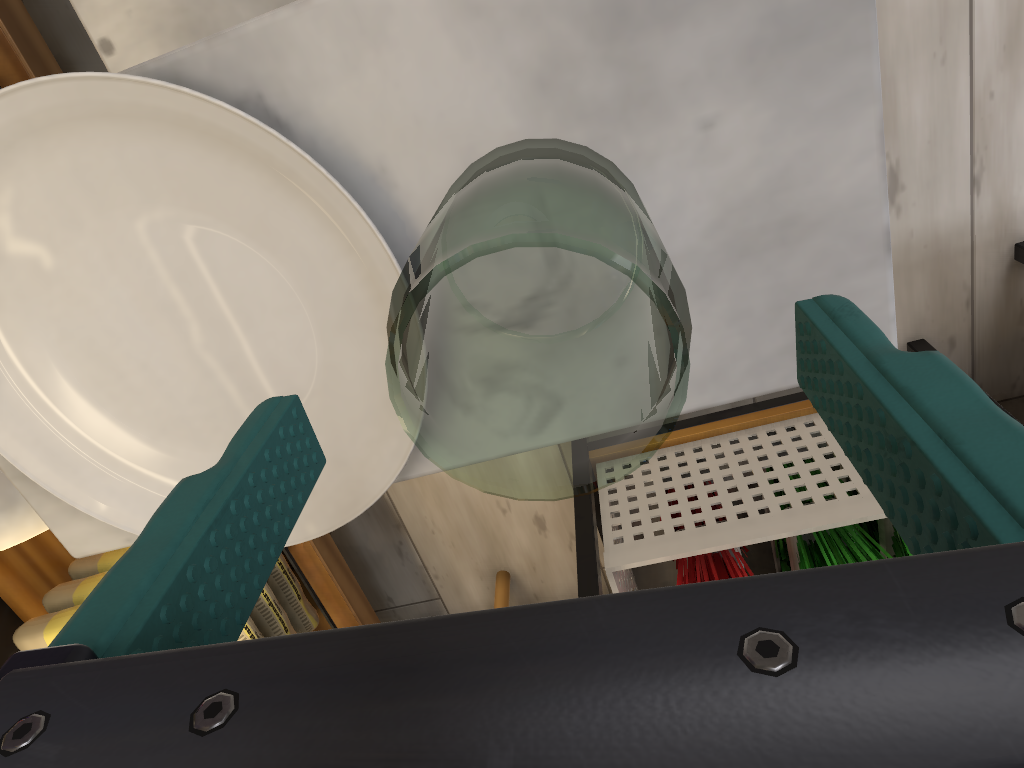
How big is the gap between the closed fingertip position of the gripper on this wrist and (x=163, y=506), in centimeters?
7.9

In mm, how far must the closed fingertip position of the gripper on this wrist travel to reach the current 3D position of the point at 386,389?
130

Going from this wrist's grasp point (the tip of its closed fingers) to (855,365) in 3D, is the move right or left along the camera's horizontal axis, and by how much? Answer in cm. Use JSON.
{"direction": "right", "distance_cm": 5.1}

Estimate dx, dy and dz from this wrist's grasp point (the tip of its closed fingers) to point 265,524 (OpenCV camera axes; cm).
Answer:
(-5.5, 2.7, -1.9)

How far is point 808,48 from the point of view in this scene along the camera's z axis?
0.706ft

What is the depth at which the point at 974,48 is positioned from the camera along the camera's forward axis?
25.45 inches

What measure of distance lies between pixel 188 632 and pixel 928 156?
0.810 m

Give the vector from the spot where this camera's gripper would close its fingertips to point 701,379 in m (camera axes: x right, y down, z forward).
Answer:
(0.071, -0.003, 0.122)

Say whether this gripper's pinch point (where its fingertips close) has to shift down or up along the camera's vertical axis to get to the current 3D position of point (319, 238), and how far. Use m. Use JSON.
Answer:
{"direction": "up", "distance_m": 0.053}

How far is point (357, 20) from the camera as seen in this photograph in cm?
21.8

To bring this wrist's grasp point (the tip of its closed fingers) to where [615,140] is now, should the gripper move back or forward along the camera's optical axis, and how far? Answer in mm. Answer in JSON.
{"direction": "forward", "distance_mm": 79}

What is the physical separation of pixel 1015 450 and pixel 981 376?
2.894 ft

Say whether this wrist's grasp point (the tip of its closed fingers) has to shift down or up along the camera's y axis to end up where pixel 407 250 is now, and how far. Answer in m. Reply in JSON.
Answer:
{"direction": "up", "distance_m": 0.051}

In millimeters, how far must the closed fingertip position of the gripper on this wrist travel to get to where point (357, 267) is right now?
120

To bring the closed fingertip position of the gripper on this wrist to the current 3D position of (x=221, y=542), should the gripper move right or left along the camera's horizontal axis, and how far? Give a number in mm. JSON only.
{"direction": "left", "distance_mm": 57}

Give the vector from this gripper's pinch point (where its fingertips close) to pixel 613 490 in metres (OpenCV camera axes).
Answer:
(0.116, 0.128, 0.660)

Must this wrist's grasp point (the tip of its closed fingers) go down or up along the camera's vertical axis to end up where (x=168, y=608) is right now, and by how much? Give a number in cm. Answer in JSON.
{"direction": "down", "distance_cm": 3.3}

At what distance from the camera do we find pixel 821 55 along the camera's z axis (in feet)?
0.709

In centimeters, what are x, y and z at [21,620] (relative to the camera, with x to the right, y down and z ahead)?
(-62.0, 29.9, 84.8)

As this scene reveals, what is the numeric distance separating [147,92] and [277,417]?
13.7cm
